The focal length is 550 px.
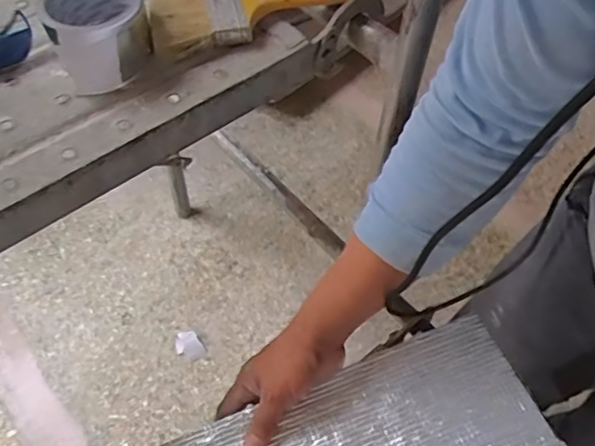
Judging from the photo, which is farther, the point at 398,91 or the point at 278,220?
the point at 278,220

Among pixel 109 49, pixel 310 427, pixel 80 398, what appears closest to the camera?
pixel 109 49

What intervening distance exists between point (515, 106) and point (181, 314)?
1.052m

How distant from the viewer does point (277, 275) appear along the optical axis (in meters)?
1.368

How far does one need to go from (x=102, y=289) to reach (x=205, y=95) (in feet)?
3.208

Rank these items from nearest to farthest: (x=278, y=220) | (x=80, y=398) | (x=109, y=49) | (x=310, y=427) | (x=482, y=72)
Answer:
(x=482, y=72) < (x=109, y=49) < (x=310, y=427) < (x=80, y=398) < (x=278, y=220)

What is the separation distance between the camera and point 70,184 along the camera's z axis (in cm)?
44.4

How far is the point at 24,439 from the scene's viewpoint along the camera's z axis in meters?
1.153

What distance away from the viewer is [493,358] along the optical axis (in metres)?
0.532

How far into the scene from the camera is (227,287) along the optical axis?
1341 mm

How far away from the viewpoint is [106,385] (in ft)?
4.000

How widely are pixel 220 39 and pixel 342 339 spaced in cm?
30.4

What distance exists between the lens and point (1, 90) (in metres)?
0.485

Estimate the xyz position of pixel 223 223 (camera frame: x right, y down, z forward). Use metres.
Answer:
(-0.192, 0.002, 1.418)

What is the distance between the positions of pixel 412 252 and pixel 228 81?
0.726ft

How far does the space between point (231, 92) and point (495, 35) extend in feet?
0.792

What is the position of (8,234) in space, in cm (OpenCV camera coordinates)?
(-22.8, 0.9, 43.4)

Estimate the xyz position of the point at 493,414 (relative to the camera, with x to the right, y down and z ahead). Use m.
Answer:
(0.181, 0.177, 0.505)

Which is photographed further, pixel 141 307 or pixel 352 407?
pixel 141 307

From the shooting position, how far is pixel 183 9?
51.3cm

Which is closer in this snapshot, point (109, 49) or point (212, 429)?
point (109, 49)

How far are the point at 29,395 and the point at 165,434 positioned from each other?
309 mm

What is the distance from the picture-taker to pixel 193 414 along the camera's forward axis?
1.205 metres
